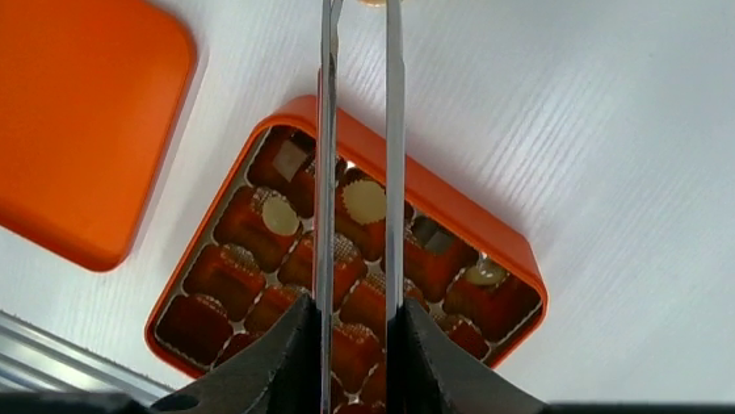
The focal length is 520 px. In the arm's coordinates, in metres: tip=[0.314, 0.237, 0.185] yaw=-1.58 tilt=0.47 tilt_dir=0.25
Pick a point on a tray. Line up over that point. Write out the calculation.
Tray: pixel (243, 268)
Going straight down, the gripper lands at: (391, 182)
Offset right in the picture ~ -0.094 m
Offset up in the picture ~ -0.071 m
Picture right, in the arm's axes = (cos(yaw), sin(yaw)) = (cos(-1.58), sin(-1.58)) = (-0.009, -1.000)
Picture up, in the arm's axes = (-sin(yaw), cos(yaw)) = (1.000, -0.009)
Move = offset right * picture right + offset up * picture up = -0.094 * (-0.009, -1.000) + (-0.071) * (1.000, -0.009) = (-0.070, 0.095) m
New position = tip + move = (0.314, 0.237) + (-0.070, 0.095) = (0.244, 0.332) m
Length of the move = sqrt((-0.070)**2 + 0.095**2) = 0.118 m
Already lined up (within 0.02 m)? 0.118 >= 0.02, so no
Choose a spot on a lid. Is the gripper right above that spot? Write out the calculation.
Lid: pixel (68, 70)
Going straight down, the gripper lands at: (391, 182)
Offset right in the picture ~ -0.200 m
Offset up in the picture ~ 0.044 m
Picture right, in the arm's axes = (cos(yaw), sin(yaw)) = (cos(-1.58), sin(-1.58)) = (-0.009, -1.000)
Picture up, in the arm's axes = (-sin(yaw), cos(yaw)) = (1.000, -0.009)
Move = offset right * picture right + offset up * picture up = -0.200 * (-0.009, -1.000) + 0.044 * (1.000, -0.009) = (0.046, 0.200) m
New position = tip + move = (0.314, 0.237) + (0.046, 0.200) = (0.360, 0.437) m
Length of the move = sqrt(0.046**2 + 0.200**2) = 0.205 m
Lined up (within 0.02 m)? 0.205 >= 0.02, so no
